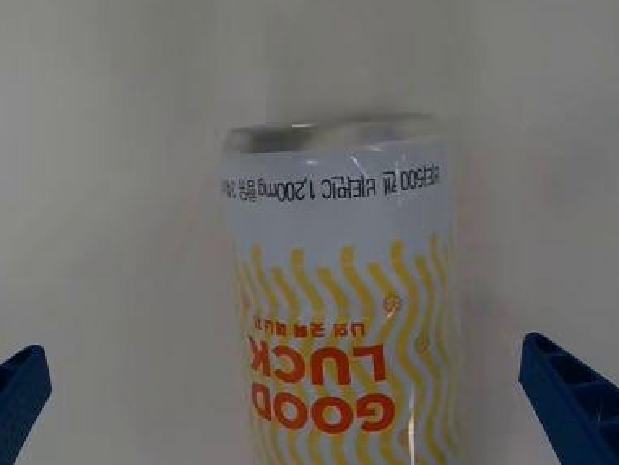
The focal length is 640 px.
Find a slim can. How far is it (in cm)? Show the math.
Location: (353, 402)
Edge pixels: (251, 416), (459, 402)
Size in the image = √((459 − 251)² + (416 − 402)²) = 208 px
Real size ≈ 4.6 cm
Distance from the camera = focal length × real size / size in the image = 640 × 4.6 / 208 = 14.2 cm
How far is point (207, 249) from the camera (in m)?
0.184
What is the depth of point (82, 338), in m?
0.198
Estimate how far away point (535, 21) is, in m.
0.156
